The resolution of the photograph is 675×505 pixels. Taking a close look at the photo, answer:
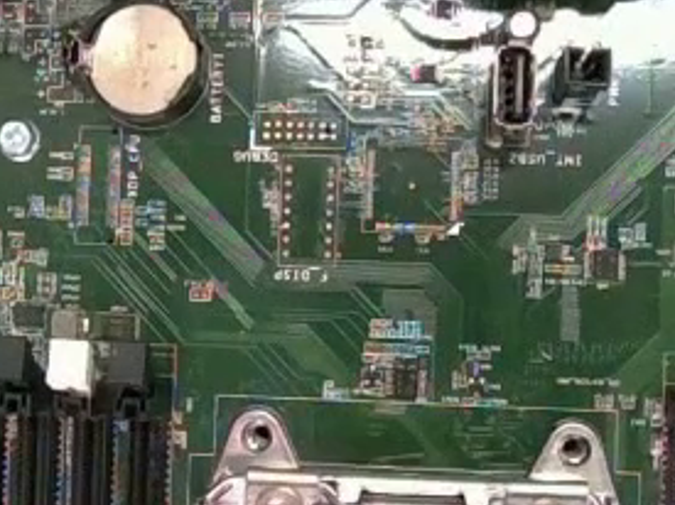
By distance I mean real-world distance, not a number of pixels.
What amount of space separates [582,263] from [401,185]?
1.38 inches

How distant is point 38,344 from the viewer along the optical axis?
0.18 meters

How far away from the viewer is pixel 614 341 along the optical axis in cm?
17.0

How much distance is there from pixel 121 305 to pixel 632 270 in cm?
9.2

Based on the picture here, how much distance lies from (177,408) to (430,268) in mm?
52

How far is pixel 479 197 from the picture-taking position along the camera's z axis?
17.4 cm

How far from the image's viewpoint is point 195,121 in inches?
7.03

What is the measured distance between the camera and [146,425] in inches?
6.72

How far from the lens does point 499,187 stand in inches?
6.83

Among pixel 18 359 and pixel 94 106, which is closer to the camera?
pixel 18 359

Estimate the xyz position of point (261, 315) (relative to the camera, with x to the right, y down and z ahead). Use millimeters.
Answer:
(-14, 11, 175)

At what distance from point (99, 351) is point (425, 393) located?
5.7 centimetres

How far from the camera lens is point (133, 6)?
0.17 metres

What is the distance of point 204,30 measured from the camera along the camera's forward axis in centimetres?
18.0

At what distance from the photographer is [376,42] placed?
177mm

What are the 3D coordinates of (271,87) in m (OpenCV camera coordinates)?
(-0.012, -0.030, 0.178)

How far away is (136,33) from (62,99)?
19mm

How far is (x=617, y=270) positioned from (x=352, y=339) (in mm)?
48

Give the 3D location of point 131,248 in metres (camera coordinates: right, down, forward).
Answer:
(-0.037, -0.001, 0.177)
